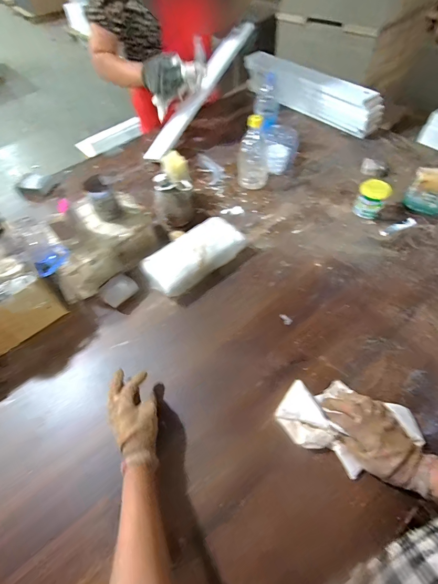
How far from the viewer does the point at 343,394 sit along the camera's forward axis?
0.498m

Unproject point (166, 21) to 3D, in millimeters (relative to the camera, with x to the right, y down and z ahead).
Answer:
(-161, -822, 893)

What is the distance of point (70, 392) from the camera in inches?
21.48

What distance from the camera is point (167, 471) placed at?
0.460m

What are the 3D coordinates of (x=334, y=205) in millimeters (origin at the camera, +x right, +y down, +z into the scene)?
(311, -233, 788)

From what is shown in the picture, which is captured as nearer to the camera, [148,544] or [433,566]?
[433,566]

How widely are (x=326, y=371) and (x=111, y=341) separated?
42.7 cm

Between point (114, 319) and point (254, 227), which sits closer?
point (114, 319)

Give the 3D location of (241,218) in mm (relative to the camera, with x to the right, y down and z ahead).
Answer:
(61, -195, 780)

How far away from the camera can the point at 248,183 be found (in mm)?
830

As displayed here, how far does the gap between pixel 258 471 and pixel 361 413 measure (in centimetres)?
18.3

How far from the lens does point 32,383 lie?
55.4cm

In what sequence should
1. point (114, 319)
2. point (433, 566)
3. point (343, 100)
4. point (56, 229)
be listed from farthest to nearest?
point (343, 100)
point (114, 319)
point (56, 229)
point (433, 566)

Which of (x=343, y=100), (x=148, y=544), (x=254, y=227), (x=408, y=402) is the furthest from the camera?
(x=343, y=100)

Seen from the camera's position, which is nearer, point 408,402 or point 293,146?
point 408,402

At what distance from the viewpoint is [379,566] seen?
24.9 centimetres

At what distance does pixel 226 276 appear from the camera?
0.661 metres

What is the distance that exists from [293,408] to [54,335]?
0.487m

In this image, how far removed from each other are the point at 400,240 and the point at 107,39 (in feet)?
3.345

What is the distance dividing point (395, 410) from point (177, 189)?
0.630 metres

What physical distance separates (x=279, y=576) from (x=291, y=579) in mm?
15

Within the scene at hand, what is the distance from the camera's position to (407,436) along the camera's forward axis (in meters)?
0.452

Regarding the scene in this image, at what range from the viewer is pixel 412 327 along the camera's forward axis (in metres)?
0.575
